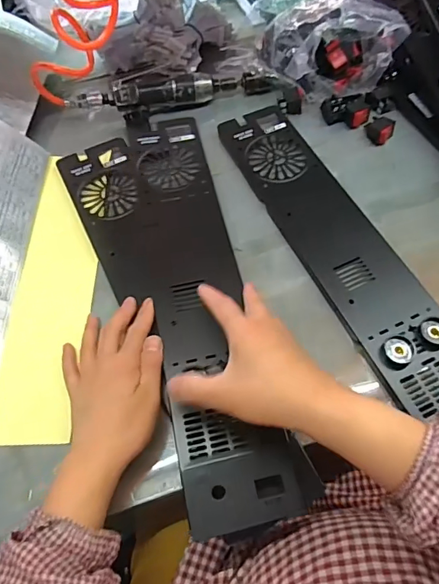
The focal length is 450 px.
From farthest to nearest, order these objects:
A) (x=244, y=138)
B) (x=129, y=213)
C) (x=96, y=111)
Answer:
(x=96, y=111) → (x=244, y=138) → (x=129, y=213)

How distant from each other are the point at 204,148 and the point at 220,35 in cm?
23.2

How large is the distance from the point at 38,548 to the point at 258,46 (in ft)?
2.221

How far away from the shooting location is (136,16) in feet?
2.186

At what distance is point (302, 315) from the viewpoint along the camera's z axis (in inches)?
18.55

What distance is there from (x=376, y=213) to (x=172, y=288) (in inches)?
10.36

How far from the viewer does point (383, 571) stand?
0.349m

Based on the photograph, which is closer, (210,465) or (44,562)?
(44,562)

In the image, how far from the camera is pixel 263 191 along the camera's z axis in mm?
559

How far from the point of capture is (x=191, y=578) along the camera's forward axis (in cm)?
42.5

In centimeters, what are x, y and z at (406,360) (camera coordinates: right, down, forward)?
(18.3, 6.7, 43.2)

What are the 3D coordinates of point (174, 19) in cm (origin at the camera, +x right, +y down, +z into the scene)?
(-6.7, -41.1, 65.9)

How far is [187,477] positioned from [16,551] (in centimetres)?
13.3

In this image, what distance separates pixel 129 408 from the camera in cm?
38.6

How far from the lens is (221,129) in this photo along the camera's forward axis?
0.610 meters

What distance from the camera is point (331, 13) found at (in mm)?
516

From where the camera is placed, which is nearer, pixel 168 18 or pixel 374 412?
pixel 374 412

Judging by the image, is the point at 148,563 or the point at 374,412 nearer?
the point at 374,412

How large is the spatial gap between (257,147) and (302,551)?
46.4cm

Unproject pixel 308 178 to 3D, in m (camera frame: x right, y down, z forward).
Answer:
(0.114, -0.145, 0.561)

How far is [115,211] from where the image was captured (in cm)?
55.1

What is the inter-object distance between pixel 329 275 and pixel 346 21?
0.306 meters

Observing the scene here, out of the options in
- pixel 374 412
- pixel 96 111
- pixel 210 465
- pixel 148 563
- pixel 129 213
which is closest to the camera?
pixel 374 412
